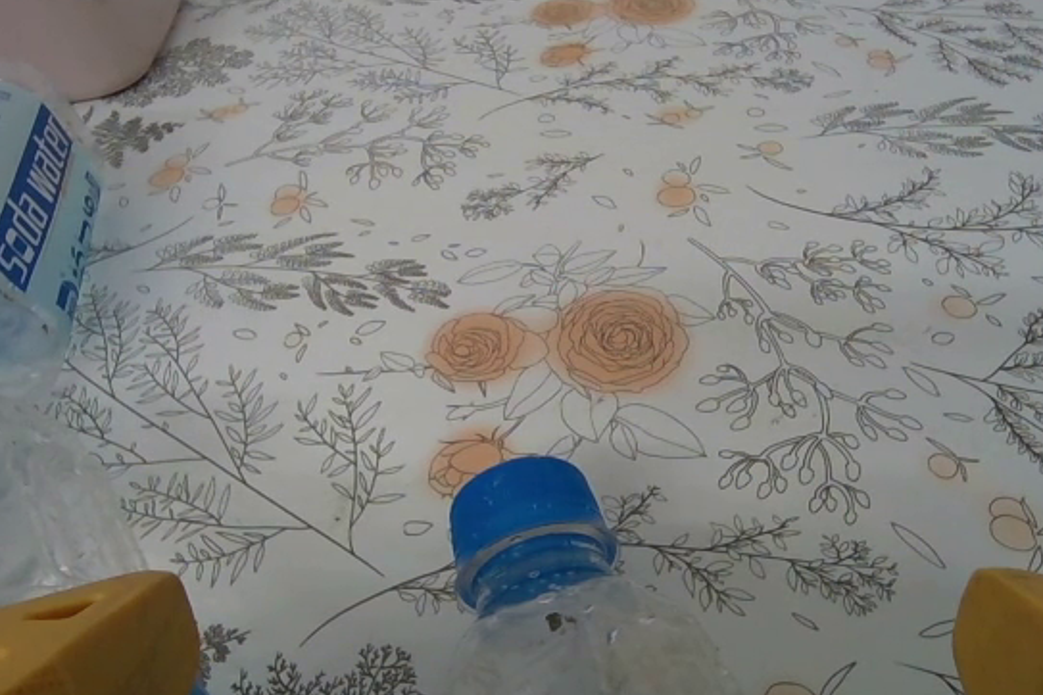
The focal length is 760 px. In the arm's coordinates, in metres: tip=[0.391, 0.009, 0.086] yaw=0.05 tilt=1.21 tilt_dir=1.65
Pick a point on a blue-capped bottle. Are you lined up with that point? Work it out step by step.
Blue-capped bottle: pixel (588, 690)
Going straight down, the gripper lands at: (591, 682)
Offset right in the picture ≈ -0.001 m
Offset up in the picture ≈ -0.001 m
Picture right, in the arm's axes = (cos(yaw), sin(yaw)) = (cos(0.05), sin(0.05)) = (0.999, 0.050)
Picture up, in the arm's axes = (-sin(yaw), cos(yaw)) = (-0.050, 0.999)
Move = offset right × picture right + offset up × picture up = -0.001 × (0.999, 0.050) + (-0.001) × (-0.050, 0.999) = (-0.001, -0.001) m
New position = tip + move = (0.391, 0.009) + (-0.001, -0.001) = (0.390, 0.008) m
Distance to move = √((-0.001)² + (-0.001)²) = 0.001 m
Lined up (within 0.02 m)? 0.001 < 0.02, so yes
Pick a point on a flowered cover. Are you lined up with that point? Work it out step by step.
Flowered cover: pixel (780, 231)
Going straight down, the gripper lands at: (591, 682)
Offset right in the picture ≈ 0.061 m
Offset up in the picture ≈ 0.149 m
Picture right, in the arm's axes = (cos(yaw), sin(yaw)) = (cos(0.05), sin(0.05)) = (0.999, 0.050)
Picture up, in the arm's axes = (-sin(yaw), cos(yaw)) = (-0.050, 0.999)
Move = offset right × picture right + offset up × picture up = 0.061 × (0.999, 0.050) + 0.149 × (-0.050, 0.999) = (0.053, 0.152) m
New position = tip + move = (0.391, 0.009) + (0.053, 0.152) = (0.444, 0.161) m
Distance to move = √(0.053² + 0.152²) = 0.161 m
Lined up (within 0.02 m)? 0.161 ≥ 0.02, so no
